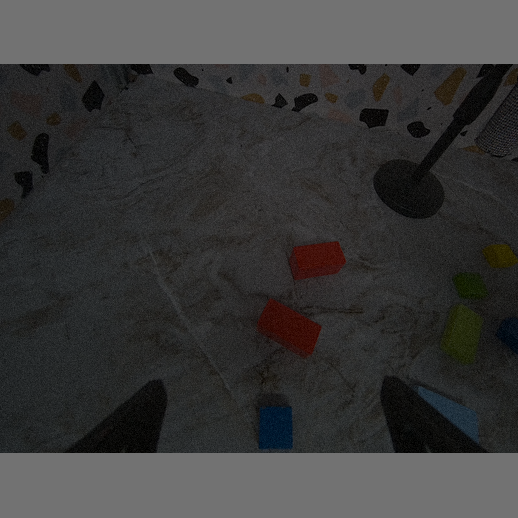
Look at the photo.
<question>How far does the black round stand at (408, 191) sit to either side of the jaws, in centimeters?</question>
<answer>Right 21.7 cm</answer>
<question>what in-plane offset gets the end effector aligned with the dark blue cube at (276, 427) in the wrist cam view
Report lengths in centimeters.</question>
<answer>Right 0.2 cm, down 11.8 cm</answer>
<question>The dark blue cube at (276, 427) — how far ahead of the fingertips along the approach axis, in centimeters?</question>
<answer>5.4 cm</answer>
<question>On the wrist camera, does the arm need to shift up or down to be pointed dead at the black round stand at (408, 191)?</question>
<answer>Up</answer>
